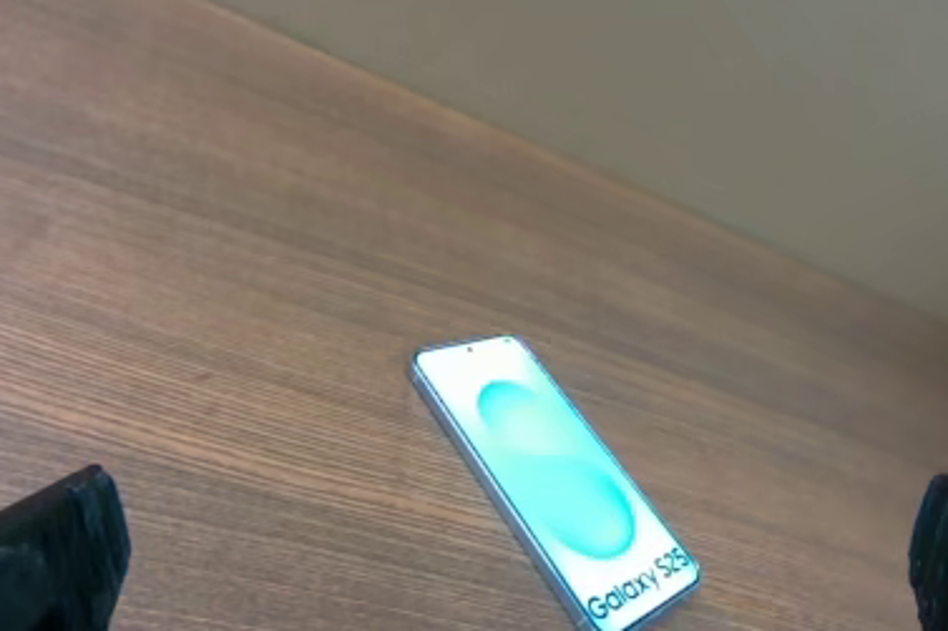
**Question:** Give the true size of the phone along its longest axis.
**Answer:** I'd put the phone at 14.6cm.

